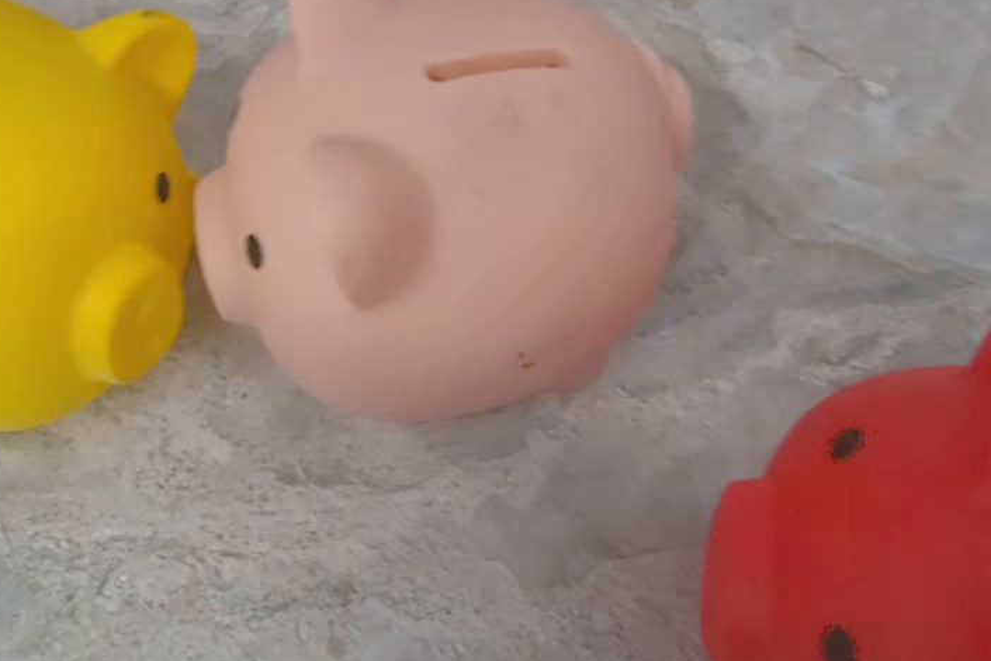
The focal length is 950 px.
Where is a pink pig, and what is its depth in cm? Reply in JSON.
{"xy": [437, 201], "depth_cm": 20.6}
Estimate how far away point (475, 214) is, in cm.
20.7
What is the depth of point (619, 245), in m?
0.219
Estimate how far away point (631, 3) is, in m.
0.356
